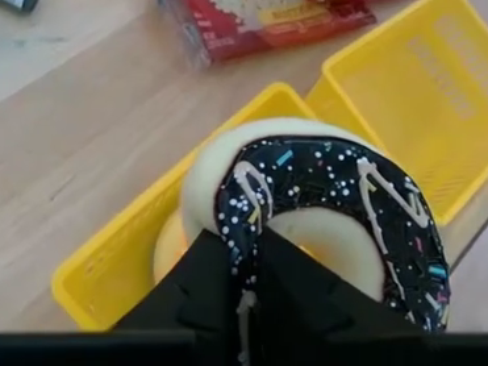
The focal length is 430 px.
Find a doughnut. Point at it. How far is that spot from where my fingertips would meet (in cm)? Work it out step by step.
Where the fingertips would meet: pixel (235, 239), depth ≈ 11.0 cm
Doughnut: pixel (287, 175), depth ≈ 11.0 cm
Forward = object depth − fingertip depth = 11.0 − 11.0 = 0.0 cm
Right of the fingertips ≈ 1.3 cm
Down from the fingertips ≈ -1.6 cm
Distance = √(forward² + right² + down²) = √(0.0² + 1.3² + (-1.6)²) = 2.1 cm
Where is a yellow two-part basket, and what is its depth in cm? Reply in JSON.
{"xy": [424, 87], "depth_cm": 33.9}
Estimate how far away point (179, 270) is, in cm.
7.9
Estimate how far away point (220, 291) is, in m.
0.07
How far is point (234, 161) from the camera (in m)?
0.11
